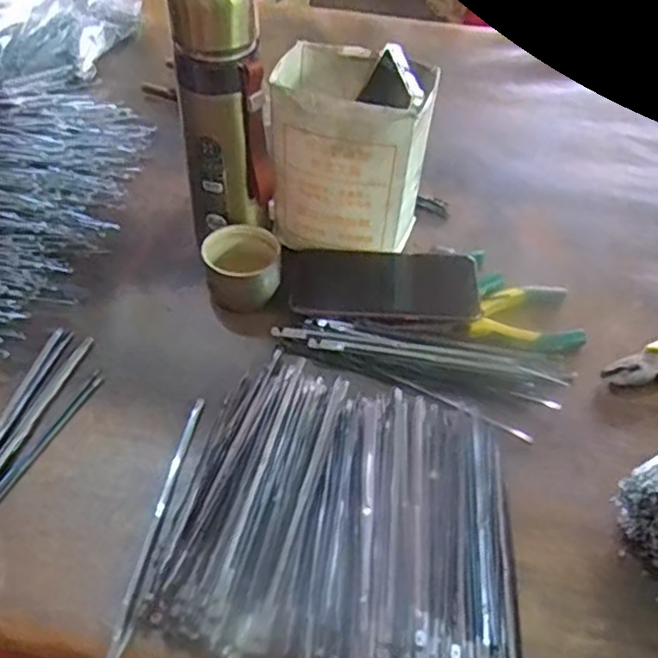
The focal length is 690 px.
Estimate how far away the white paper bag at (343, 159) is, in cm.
59.1
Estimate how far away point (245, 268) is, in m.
0.552
